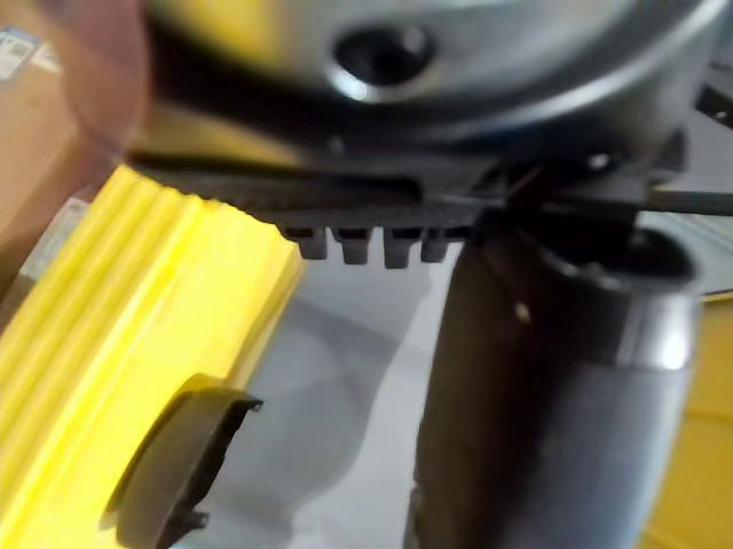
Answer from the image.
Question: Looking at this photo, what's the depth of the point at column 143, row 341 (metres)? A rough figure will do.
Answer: 0.19 m.

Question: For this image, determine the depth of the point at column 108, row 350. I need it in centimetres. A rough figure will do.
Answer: 17 cm.

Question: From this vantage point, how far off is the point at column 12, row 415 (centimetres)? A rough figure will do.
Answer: 15 cm.

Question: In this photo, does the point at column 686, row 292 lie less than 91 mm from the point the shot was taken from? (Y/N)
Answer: Y.

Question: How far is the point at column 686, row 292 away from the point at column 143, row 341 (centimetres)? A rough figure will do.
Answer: 23 cm.

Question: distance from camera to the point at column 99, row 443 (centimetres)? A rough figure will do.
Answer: 19 cm.

